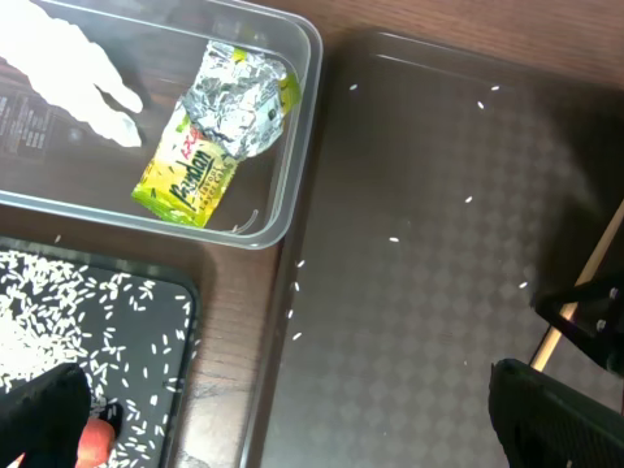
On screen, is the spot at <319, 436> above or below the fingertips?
Below.
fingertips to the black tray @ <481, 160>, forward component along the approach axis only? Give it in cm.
About 25.2 cm.
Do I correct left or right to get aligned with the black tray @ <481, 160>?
Right.
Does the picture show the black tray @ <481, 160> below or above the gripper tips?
Above.
